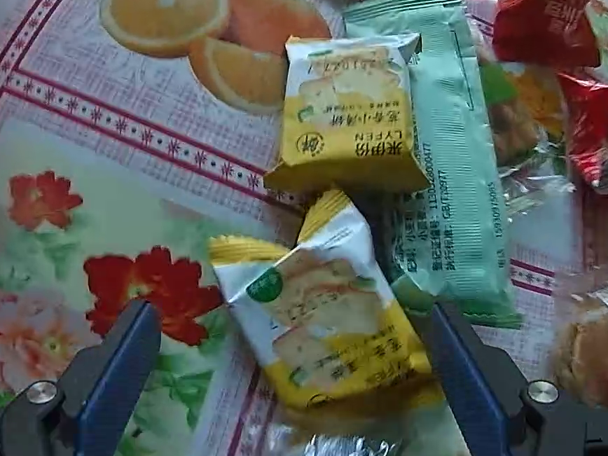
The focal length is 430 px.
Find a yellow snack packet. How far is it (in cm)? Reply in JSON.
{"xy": [345, 116], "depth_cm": 12.8}
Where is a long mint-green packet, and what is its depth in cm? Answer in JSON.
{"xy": [446, 233], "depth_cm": 12.3}
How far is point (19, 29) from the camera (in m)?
0.124
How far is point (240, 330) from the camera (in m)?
0.123
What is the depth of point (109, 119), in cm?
12.7
